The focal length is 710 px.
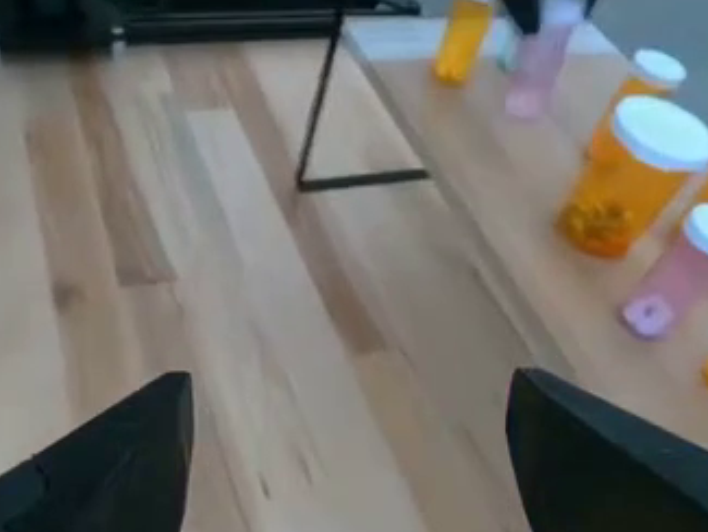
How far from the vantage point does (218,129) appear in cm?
59.1

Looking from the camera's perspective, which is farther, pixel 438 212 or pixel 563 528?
pixel 438 212

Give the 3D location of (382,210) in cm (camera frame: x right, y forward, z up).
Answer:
(2.1, 57.1, 4.4)

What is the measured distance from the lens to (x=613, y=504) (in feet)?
0.260

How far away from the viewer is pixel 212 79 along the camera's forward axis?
637mm

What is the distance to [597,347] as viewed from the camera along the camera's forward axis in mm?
316

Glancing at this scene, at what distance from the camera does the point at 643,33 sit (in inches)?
119.45

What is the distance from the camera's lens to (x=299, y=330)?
18.47 inches

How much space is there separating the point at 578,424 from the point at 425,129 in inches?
12.87

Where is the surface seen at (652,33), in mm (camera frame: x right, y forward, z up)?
(1227, 3049, 961)

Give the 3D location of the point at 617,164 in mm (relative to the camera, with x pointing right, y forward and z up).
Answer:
(117, 328, 45)

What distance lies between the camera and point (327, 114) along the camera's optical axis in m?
0.642

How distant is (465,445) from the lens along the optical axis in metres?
0.441

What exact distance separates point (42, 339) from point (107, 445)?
14.97 inches

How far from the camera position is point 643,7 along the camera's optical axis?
3214 millimetres

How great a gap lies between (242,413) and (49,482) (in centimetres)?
36.0

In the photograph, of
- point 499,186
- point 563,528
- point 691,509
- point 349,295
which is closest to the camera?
point 691,509

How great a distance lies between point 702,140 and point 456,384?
21.6cm

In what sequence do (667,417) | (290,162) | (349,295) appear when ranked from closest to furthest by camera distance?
(667,417), (349,295), (290,162)

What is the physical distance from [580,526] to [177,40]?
65.5 centimetres

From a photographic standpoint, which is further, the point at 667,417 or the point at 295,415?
the point at 295,415

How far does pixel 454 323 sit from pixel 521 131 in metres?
0.150

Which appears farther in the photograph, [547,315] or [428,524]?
[428,524]
